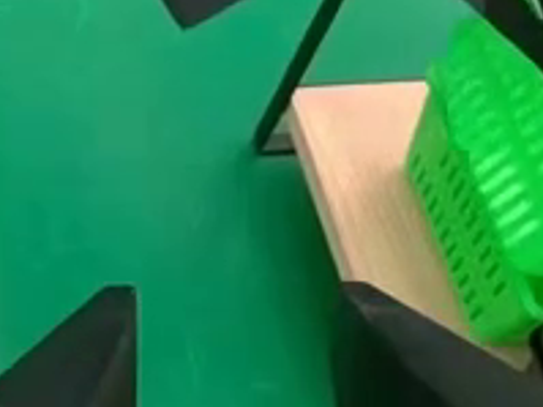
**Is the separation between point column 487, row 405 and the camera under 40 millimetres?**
No

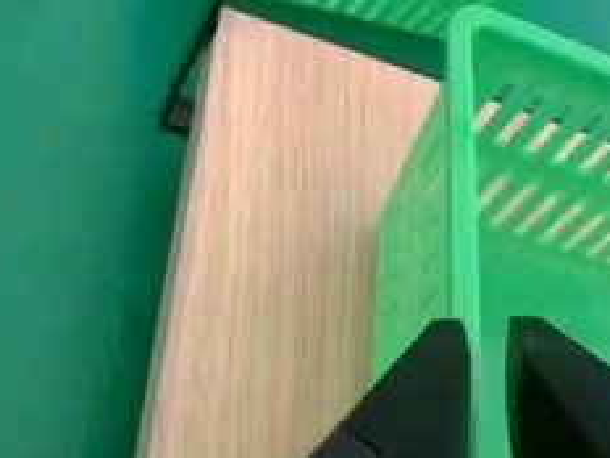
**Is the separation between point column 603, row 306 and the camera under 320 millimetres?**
Yes

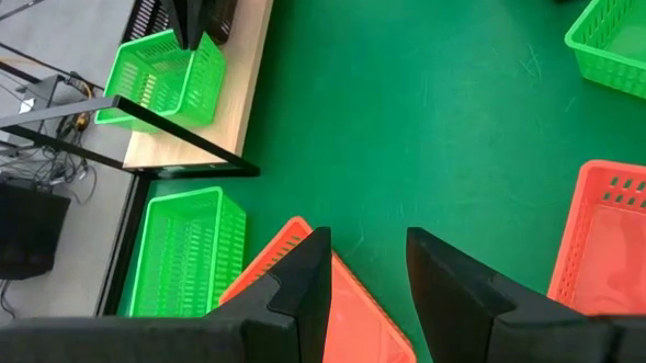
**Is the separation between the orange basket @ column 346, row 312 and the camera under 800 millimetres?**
Yes

